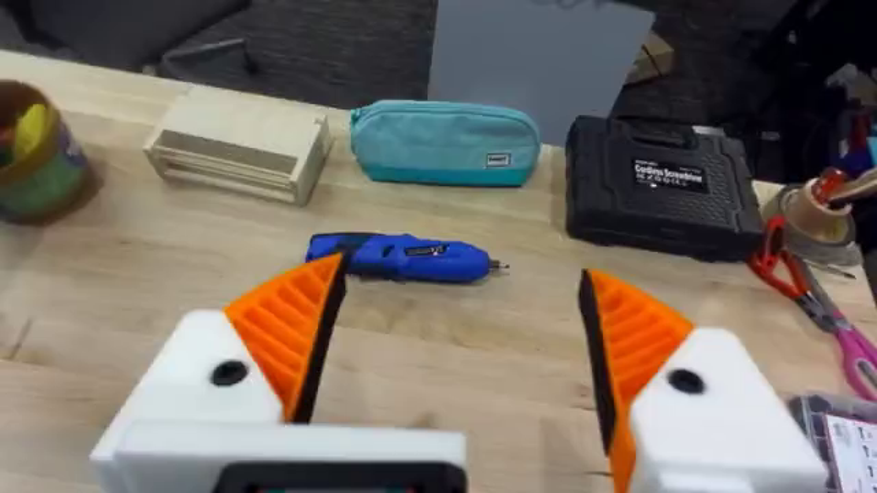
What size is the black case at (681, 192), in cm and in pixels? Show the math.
Physical size ≈ 22.2 cm
Endpoints: (568, 174), (756, 204)
Apparent size = √((756 − 568)² + (204 − 174)²) = 190 px
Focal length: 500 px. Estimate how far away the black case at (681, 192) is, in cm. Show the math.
Distance = focal length × physical size / apparent size = 500 × 22.2 / 190 = 58.4 cm
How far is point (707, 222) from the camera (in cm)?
57.8
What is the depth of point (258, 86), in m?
1.964
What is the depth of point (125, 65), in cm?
133.6
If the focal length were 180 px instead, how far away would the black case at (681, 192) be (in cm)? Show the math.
Distance = focal length × physical size / apparent size = 180 × 22.2 / 190 = 21.0 cm
